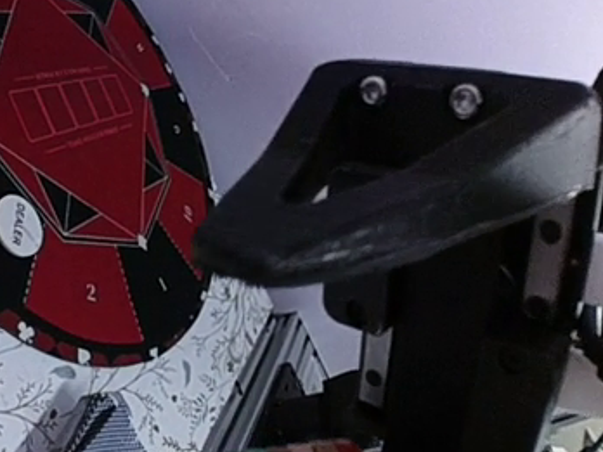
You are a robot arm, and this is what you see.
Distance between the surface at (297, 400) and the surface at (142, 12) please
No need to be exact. About 0.54 metres
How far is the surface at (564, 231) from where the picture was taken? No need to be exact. About 0.13 metres
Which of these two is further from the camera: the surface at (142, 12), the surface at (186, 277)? The surface at (142, 12)
